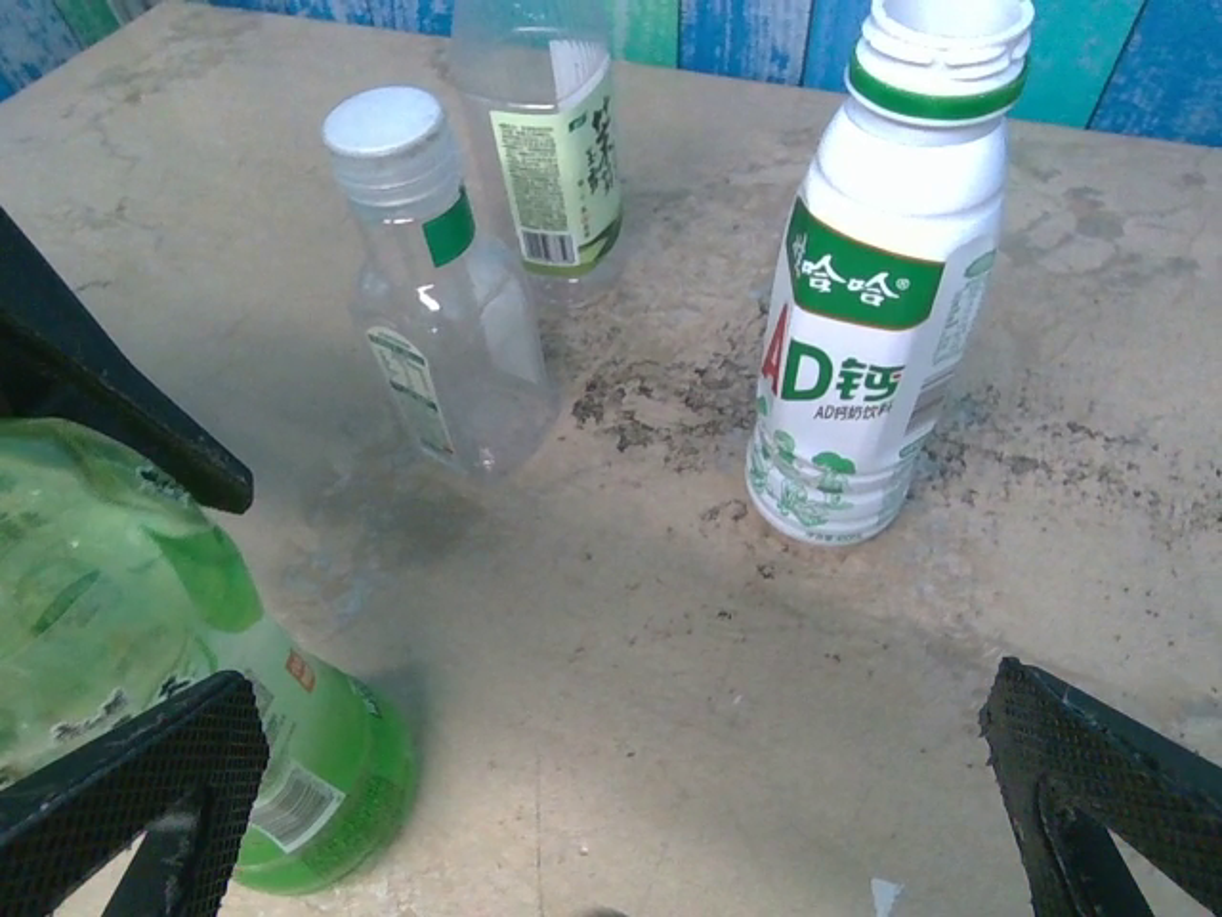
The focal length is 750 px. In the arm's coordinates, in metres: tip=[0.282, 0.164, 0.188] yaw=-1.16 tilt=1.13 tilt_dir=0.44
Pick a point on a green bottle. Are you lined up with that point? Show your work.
Green bottle: pixel (134, 650)
Where the gripper would land, going straight down: (661, 894)
Error right in the image ≈ -0.093 m
Error up in the image ≈ 0.022 m
Image right, in the arm's axes = (cos(yaw), sin(yaw)) = (cos(-1.16), sin(-1.16)) = (0.399, -0.917)
Image up, in the arm's axes = (-sin(yaw), cos(yaw)) = (0.917, 0.399)
Move = error right * image right + error up * image up = -0.093 * (0.399, -0.917) + 0.022 * (0.917, 0.399) = (-0.017, 0.094) m
Goal = tip + move = (0.282, 0.164) + (-0.017, 0.094) = (0.265, 0.258) m
Distance to move = sqrt((-0.017)^2 + 0.094^2) = 0.096 m
Lined up (within 0.02 m)? 0.096 >= 0.02, so no
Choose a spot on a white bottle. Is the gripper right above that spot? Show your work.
White bottle: pixel (879, 287)
Where the gripper would land, going straight down: (661, 894)
Error right in the image ≈ 0.068 m
Error up in the image ≈ 0.125 m
Image right, in the arm's axes = (cos(yaw), sin(yaw)) = (cos(-1.16), sin(-1.16)) = (0.399, -0.917)
Image up, in the arm's axes = (-sin(yaw), cos(yaw)) = (0.917, 0.399)
Move = error right * image right + error up * image up = 0.068 * (0.399, -0.917) + 0.125 * (0.917, 0.399) = (0.142, -0.012) m
Goal = tip + move = (0.282, 0.164) + (0.142, -0.012) = (0.424, 0.152) m
Distance to move = sqrt(0.142^2 + (-0.012)^2) = 0.143 m
Lined up (within 0.02 m)? 0.143 >= 0.02, so no
